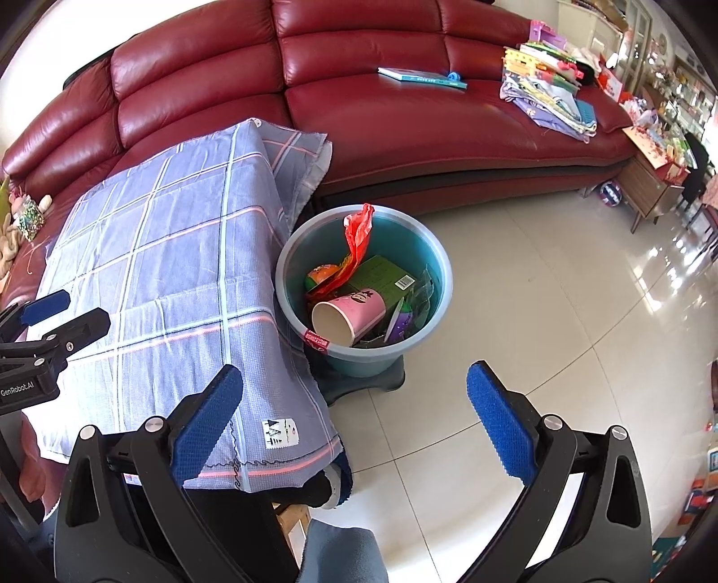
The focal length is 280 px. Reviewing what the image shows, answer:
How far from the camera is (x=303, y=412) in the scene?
0.896 ft

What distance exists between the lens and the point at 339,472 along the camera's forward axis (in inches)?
20.70

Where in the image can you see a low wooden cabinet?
[651,189]

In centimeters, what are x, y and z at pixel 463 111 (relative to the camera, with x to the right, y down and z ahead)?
(31.6, -51.8, 64.0)

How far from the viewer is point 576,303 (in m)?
0.78

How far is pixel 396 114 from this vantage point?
0.61 m

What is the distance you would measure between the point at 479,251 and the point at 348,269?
68.7 centimetres

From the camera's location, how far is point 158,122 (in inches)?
27.41

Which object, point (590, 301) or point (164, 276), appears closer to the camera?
point (164, 276)

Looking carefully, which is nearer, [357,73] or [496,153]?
[496,153]

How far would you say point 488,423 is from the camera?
8.5 cm

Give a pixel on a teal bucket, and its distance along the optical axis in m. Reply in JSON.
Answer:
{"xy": [431, 256], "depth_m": 0.387}

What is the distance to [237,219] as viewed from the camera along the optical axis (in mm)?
335

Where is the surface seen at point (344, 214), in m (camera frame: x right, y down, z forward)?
(-0.016, -0.113, 0.407)

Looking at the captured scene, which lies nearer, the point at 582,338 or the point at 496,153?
the point at 496,153

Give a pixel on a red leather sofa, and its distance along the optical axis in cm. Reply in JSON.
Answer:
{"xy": [404, 126], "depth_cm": 59.8}

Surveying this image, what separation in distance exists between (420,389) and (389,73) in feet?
3.43

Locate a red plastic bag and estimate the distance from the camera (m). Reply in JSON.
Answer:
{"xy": [357, 233], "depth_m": 0.323}

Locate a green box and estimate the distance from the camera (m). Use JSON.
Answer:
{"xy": [386, 274], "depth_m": 0.445}

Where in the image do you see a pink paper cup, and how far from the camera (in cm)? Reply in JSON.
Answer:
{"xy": [355, 314], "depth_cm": 33.8}

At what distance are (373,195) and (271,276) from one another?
453mm

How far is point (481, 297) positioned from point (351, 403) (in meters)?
0.51

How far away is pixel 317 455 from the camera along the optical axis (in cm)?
25.4
